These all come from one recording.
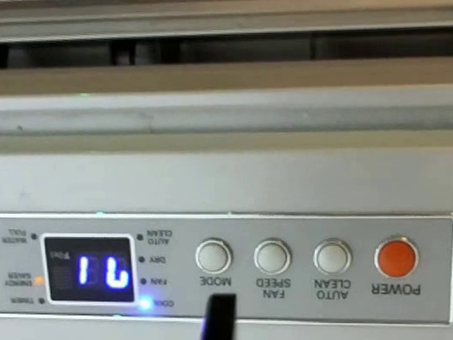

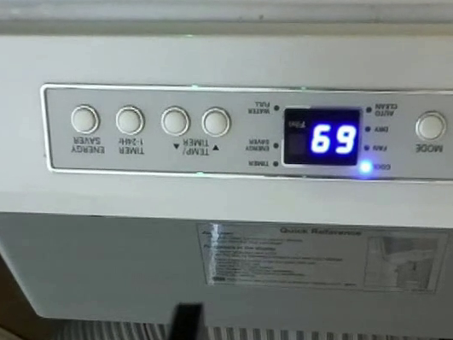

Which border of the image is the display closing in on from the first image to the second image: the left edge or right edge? right edge
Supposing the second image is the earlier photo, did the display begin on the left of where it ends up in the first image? no
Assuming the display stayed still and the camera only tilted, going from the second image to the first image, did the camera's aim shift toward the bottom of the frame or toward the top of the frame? toward the top of the frame
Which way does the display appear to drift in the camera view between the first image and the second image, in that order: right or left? right
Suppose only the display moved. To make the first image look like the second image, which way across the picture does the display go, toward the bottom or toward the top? toward the top
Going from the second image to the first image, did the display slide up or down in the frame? down
